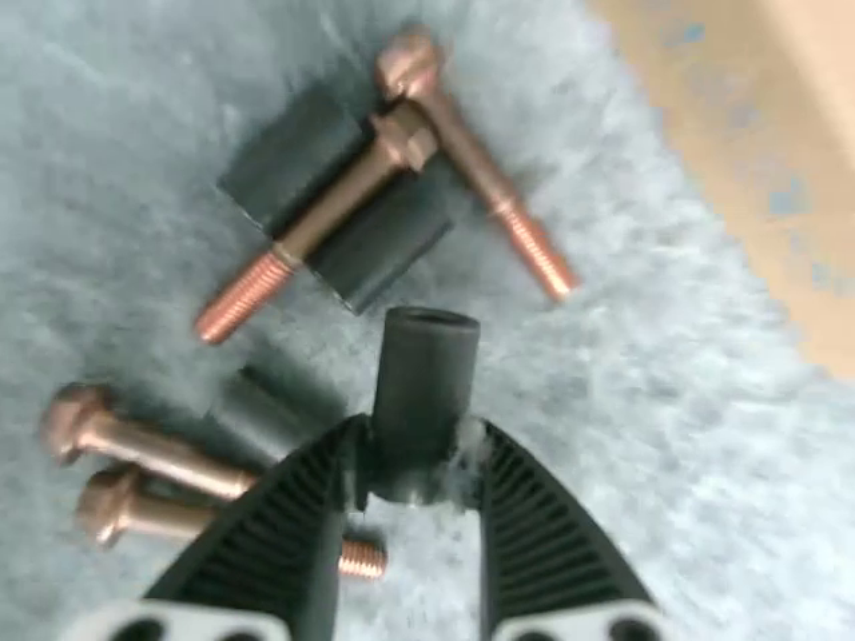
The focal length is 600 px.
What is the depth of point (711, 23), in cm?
13.1
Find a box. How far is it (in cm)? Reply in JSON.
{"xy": [750, 79], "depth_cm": 13.2}
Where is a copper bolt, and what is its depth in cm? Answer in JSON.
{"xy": [410, 60], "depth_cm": 13.8}
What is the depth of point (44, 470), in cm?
14.8
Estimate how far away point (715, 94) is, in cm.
14.2
